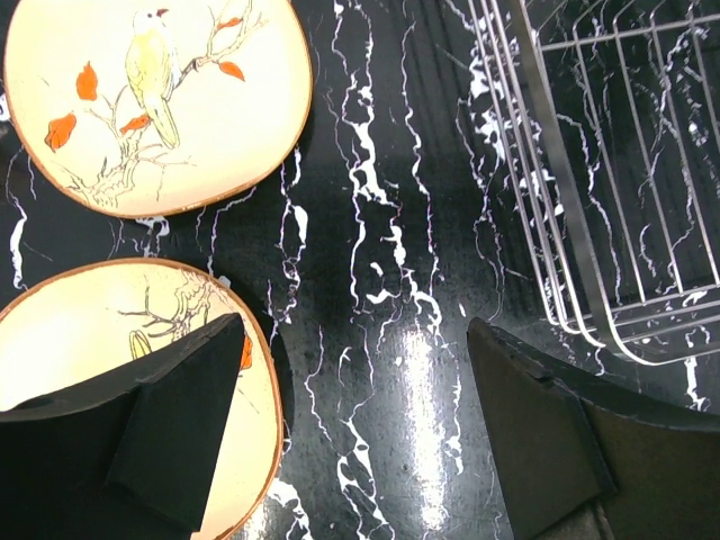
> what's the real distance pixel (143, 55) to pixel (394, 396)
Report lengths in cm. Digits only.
30
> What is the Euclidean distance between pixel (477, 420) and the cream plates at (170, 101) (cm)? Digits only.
32
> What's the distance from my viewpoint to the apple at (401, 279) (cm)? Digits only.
Apple not visible.
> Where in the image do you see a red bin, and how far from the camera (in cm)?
No red bin in view.
